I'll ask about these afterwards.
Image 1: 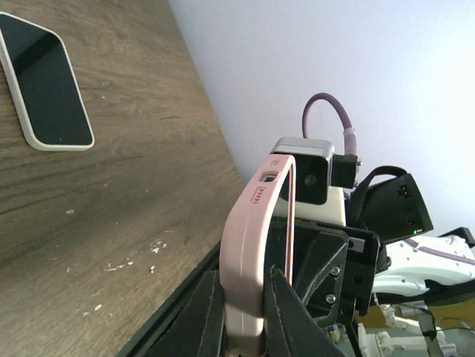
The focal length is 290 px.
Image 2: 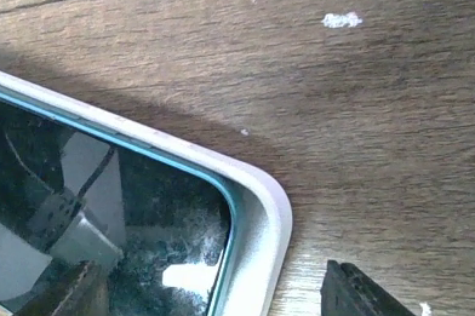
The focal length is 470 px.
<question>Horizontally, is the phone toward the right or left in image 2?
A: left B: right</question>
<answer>A: left</answer>
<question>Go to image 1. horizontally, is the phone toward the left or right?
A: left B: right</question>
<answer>A: left</answer>
